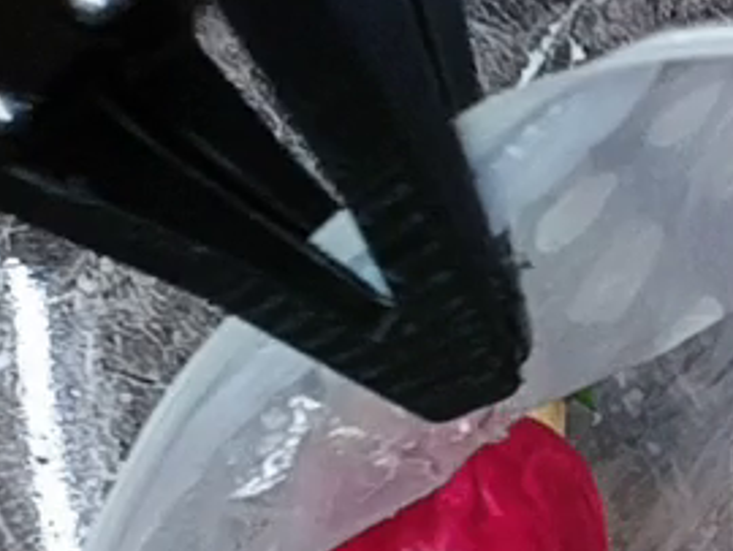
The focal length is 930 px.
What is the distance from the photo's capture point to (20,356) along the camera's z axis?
0.37 meters

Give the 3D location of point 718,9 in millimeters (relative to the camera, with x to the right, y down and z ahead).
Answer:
(165, -126, 406)

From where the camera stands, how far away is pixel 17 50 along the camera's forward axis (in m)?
0.09

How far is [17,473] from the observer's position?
354 mm

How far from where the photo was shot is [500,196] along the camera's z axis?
98mm

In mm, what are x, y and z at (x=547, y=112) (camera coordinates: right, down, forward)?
(18, -17, 92)

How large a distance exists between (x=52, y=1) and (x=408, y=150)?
0.121 ft

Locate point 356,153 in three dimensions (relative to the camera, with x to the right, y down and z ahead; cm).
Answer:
(-0.1, -1.2, 8.8)

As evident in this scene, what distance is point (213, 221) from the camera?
0.11 metres

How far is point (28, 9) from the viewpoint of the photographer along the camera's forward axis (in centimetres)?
8.2

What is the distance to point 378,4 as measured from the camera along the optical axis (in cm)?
8.3

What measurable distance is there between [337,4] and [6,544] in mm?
329

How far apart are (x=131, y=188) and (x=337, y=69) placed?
0.112 ft

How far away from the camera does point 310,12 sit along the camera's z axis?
0.255 feet

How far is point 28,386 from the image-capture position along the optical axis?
366mm
